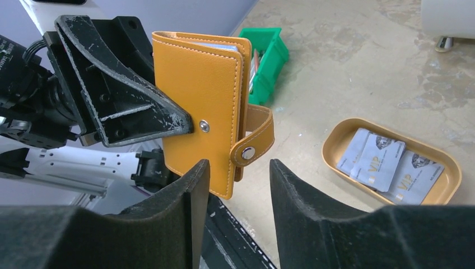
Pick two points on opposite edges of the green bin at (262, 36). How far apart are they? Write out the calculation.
True size ≈ 15.7 cm
Edges: (261, 28), (271, 93)
Size in pixels = √((271 − 261)² + (93 − 28)²) = 66 px
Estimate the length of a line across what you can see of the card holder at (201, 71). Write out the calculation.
True size ≈ 11.1 cm
Edges: (206, 35), (225, 198)
Size in pixels = √((225 − 206)² + (198 − 35)²) = 164 px
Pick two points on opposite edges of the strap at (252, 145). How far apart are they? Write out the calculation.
True size ≈ 4.3 cm
Edges: (244, 166), (267, 107)
Size in pixels = √((267 − 244)² + (166 − 107)²) = 63 px
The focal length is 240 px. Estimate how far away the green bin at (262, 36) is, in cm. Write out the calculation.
Distance = focal length × true size ÷ size in pixels = 240 × 15.7 ÷ 66 = 57.1 cm
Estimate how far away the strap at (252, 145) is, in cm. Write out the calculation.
Distance = focal length × true size ÷ size in pixels = 240 × 4.3 ÷ 63 = 16.4 cm
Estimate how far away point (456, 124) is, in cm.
37.5
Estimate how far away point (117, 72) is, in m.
0.171
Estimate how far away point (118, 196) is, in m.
0.771
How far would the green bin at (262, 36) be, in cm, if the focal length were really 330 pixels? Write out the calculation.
Distance = focal length × true size ÷ size in pixels = 330 × 15.7 ÷ 66 = 78.5 cm
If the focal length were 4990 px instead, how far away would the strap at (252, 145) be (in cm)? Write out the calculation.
Distance = focal length × true size ÷ size in pixels = 4990 × 4.3 ÷ 63 = 340.6 cm
